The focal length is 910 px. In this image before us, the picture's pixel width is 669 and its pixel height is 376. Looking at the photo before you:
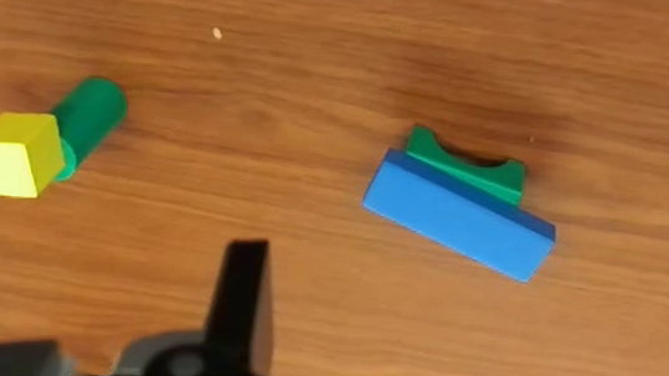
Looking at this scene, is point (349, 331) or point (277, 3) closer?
point (277, 3)

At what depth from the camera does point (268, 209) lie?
0.519 metres

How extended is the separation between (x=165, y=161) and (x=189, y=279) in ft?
0.273

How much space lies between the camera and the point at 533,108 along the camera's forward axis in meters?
0.445

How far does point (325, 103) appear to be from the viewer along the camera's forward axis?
18.64 inches

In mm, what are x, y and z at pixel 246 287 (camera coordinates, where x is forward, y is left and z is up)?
(136, 13, -15)

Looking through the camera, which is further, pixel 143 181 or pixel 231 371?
pixel 143 181

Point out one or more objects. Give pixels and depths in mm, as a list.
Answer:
- blue block (459, 216): 430 mm
- green block (468, 169): 442 mm

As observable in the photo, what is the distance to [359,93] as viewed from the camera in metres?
0.466

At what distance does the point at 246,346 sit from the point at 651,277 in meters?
0.394

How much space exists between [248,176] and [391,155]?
0.356ft

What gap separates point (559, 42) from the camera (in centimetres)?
42.4

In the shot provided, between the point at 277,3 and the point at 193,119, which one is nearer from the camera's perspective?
the point at 277,3

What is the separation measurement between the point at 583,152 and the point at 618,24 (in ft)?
0.225

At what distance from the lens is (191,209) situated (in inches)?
20.98

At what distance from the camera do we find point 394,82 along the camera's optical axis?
0.457 meters

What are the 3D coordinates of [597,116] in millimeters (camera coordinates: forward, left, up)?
(437, -128, 35)

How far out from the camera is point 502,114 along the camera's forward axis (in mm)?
451
